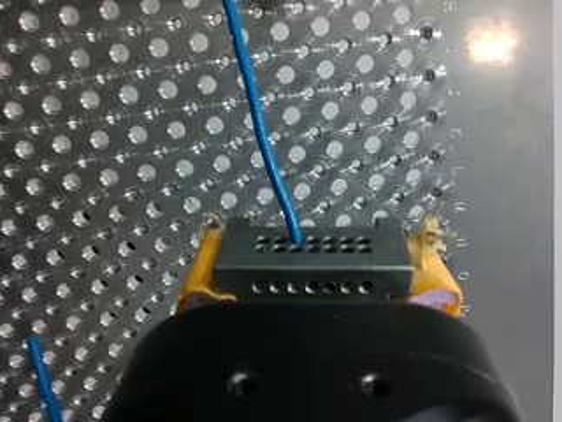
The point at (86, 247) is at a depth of 29.6 cm.
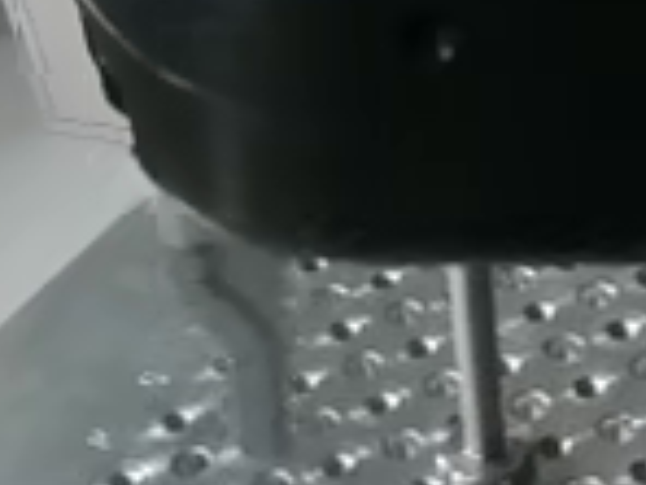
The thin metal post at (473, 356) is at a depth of 24.3 cm.
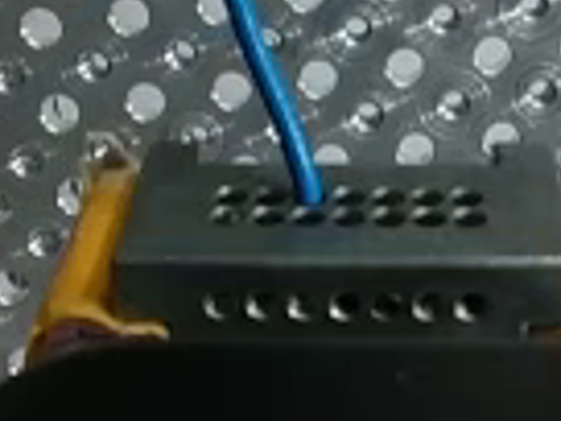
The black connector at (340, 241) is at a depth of 11.4 cm.
